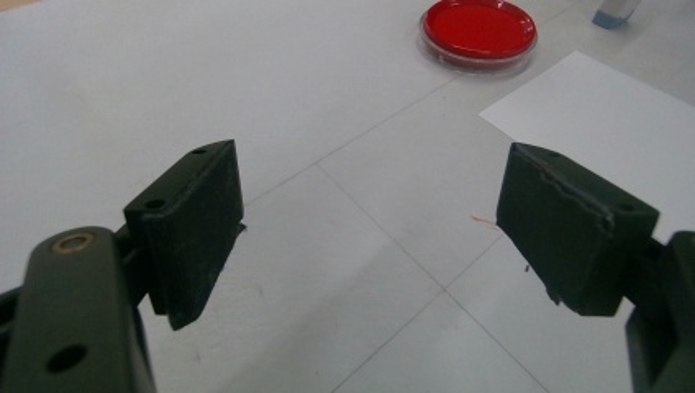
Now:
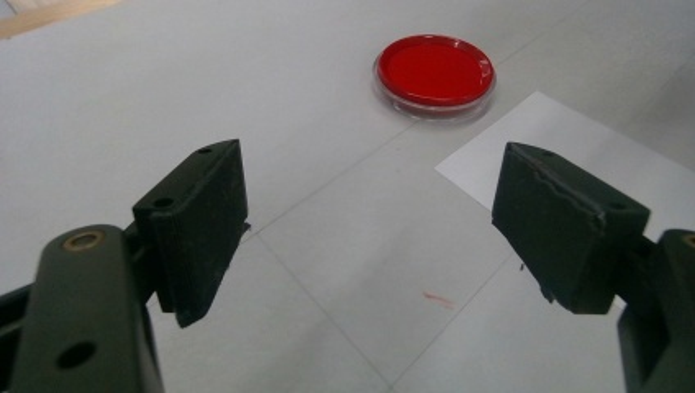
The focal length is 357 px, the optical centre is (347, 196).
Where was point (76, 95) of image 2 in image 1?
[138, 42]
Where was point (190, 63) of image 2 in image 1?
[242, 16]
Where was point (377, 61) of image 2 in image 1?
[424, 17]
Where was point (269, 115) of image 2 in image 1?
[320, 64]
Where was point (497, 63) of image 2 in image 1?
[538, 23]
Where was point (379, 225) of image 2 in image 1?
[428, 160]
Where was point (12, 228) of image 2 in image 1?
[95, 151]
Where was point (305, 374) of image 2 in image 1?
[366, 277]
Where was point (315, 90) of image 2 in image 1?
[362, 44]
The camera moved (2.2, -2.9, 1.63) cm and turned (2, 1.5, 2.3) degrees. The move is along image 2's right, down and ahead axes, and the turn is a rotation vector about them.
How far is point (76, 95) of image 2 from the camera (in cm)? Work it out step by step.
In image 1: (138, 42)
Lens distortion: small
Without the rotation = (138, 42) rotated by (-2, -1.5, -2.3) degrees = (122, 63)
Disparity in x = 122 - 76 = 46 px
Pixels from centre = 122 - 347 = -225 px
Depth = (focal length × move right - pixels from centre × move ahead) / disparity = (357 × 2.2 - (-225) × 1.63) / 46 = (785.4 - (-366.75)) / 46 = 1152.15 / 46 = 25.0 cm
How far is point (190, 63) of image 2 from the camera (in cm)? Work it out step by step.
In image 1: (242, 16)
Lens distortion: small
Without the rotation = (242, 16) rotated by (-2, -1.5, -2.3) degrees = (227, 34)
Disparity in x = 227 - 190 = 37 px
Pixels from centre = 227 - 347 = -120 px
Depth = (focal length × move right - pixels from centre × move ahead) / disparity = (357 × 2.2 - (-120) × 1.63) / 37 = (785.4 - (-195.6)) / 37 = 981 / 37 = 26.5 cm
